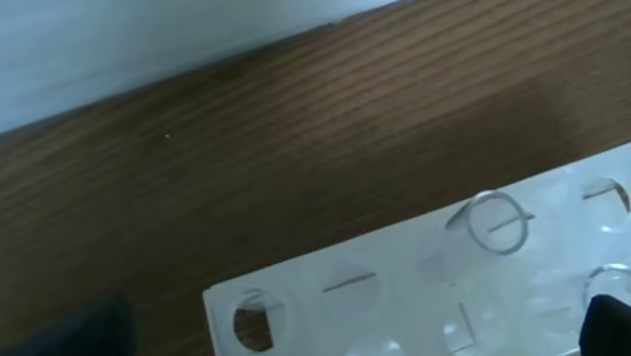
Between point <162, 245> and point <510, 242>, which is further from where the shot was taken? Point <162, 245>.
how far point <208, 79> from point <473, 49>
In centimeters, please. 15.6 cm.
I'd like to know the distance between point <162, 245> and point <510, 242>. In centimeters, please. 17.9 cm.
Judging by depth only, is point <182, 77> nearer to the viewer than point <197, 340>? No.
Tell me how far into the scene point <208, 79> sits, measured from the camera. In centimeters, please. 28.4 cm.
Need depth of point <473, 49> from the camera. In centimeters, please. 26.9 cm.
